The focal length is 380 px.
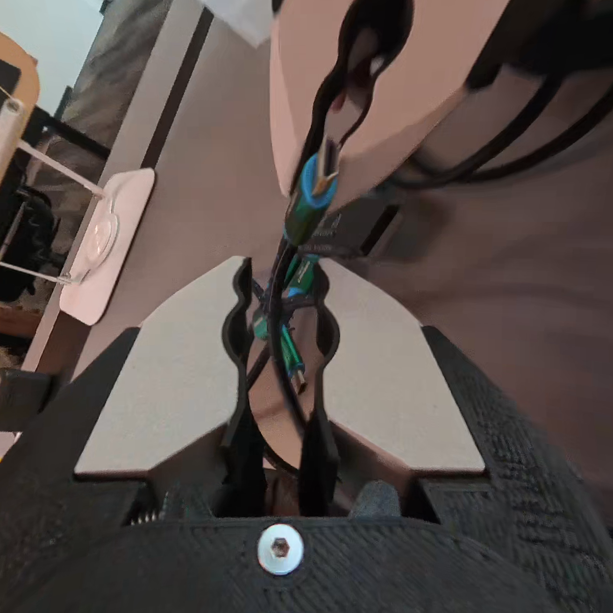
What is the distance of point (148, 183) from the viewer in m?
0.487

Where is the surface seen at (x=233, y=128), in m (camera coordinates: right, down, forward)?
(-0.083, -0.200, 0.407)

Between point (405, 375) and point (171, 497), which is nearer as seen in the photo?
point (171, 497)

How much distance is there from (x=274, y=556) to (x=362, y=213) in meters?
0.200

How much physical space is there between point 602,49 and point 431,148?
0.092m

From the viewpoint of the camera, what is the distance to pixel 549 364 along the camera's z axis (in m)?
0.183

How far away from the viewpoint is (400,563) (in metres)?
0.050

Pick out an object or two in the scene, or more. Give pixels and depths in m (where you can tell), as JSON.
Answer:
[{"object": "HDMI plug", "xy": [309, 206], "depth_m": 0.109}, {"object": "black switch", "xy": [364, 225], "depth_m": 0.220}, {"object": "grey table", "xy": [563, 303], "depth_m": 0.186}, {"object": "loose plug", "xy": [294, 356]}]

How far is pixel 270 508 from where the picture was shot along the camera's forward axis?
246 mm

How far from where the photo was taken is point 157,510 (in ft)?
0.212

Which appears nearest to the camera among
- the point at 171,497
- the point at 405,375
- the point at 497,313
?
the point at 171,497

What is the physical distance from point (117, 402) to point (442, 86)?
4.69 inches

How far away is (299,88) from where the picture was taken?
0.116 meters

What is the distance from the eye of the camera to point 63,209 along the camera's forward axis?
9.609 feet

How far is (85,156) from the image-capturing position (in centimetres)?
299.6

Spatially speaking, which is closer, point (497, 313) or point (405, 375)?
point (405, 375)

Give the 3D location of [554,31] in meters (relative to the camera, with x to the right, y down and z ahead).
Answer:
(0.134, -0.151, 0.208)

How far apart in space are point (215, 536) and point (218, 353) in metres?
0.040
